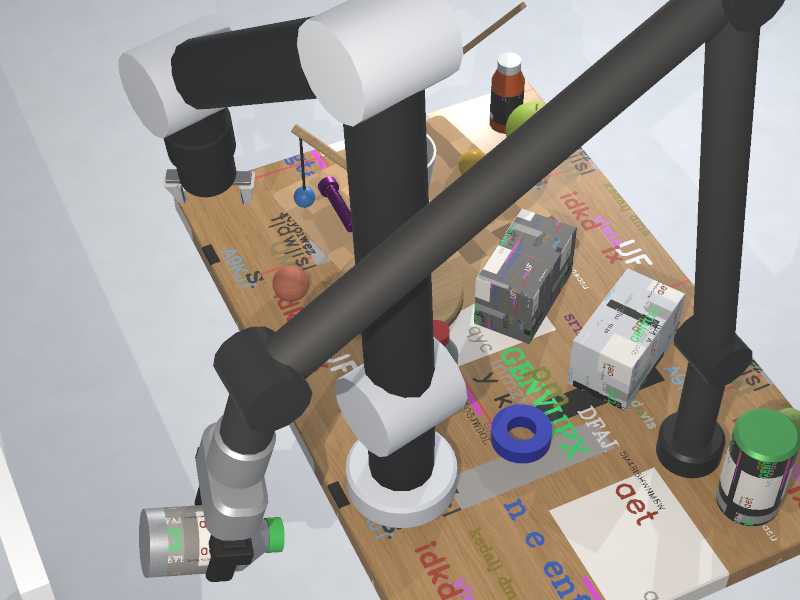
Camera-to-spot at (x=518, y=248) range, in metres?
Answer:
1.70
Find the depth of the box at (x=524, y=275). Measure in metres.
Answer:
1.67
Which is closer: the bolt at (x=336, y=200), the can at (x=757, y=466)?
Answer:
can
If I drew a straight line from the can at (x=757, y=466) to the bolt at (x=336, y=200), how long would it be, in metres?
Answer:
0.64
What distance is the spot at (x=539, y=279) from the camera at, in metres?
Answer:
1.67
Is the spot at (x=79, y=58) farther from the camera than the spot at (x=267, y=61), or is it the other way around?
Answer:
spot at (x=79, y=58)
